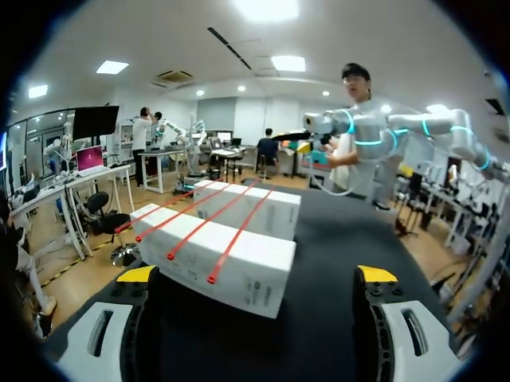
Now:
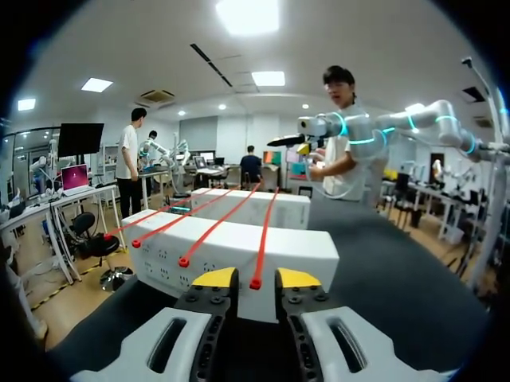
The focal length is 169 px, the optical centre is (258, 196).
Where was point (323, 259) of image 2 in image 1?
[276, 269]
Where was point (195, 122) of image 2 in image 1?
[214, 102]
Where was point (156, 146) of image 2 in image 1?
[172, 126]
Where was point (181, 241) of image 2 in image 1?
[172, 237]
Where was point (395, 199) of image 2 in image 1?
[408, 197]
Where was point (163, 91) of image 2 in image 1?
[181, 72]
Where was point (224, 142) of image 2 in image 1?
[242, 122]
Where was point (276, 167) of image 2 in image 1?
[292, 152]
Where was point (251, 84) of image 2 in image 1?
[271, 68]
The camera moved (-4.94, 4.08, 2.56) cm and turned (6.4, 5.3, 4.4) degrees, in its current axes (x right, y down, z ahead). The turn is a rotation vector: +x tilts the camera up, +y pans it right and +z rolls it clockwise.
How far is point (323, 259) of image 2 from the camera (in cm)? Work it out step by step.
In image 1: (276, 269)
Lens distortion: too large to triangulate
Estimated depth ≈ 13.7 cm
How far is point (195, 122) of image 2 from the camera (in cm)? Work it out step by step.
In image 1: (214, 102)
Lens distortion: too large to triangulate
Estimated depth ≈ 534.0 cm
